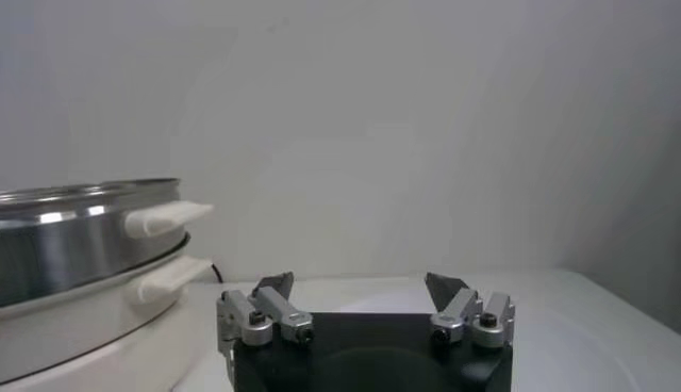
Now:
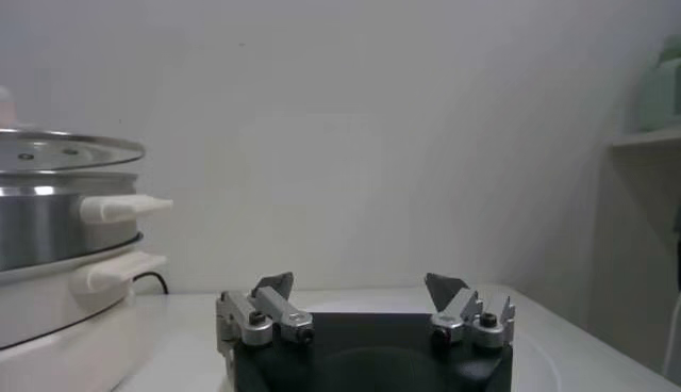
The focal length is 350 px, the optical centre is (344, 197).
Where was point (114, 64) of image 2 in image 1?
[153, 64]
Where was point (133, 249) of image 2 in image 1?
[181, 255]
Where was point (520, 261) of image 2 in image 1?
[582, 245]
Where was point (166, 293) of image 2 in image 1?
[220, 281]
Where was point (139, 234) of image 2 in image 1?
[187, 236]
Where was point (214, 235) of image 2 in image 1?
[259, 227]
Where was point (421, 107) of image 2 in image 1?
[467, 82]
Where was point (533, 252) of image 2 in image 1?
[597, 235]
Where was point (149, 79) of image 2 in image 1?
[186, 76]
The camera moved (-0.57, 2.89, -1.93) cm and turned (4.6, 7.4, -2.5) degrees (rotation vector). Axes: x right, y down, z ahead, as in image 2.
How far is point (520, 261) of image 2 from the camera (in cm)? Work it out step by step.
In image 1: (582, 245)
Lens distortion: small
Without the rotation = (582, 245) rotated by (-4.6, -7.4, 2.5) degrees = (521, 278)
Shift in y = 278 - 261 = 17 px
Pixels from centre = 278 - 197 = 81 px
Depth = (focal length * move down - pixels from centre * move ahead) / shift = (350 * 2.89 - 81 * (-1.93)) / 17 = (1011.5 - (-156.33)) / 17 = 1167.83 / 17 = 68.7 cm
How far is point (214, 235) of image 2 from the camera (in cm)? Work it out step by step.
In image 1: (259, 227)
Lens distortion: small
Without the rotation = (259, 227) rotated by (-4.6, -7.4, 2.5) degrees = (206, 252)
Shift in y = 252 - 235 = 17 px
Pixels from centre = 252 - 197 = 55 px
Depth = (focal length * move down - pixels from centre * move ahead) / shift = (350 * 2.89 - 55 * (-1.93)) / 17 = (1011.5 - (-106.15)) / 17 = 1117.65 / 17 = 65.7 cm
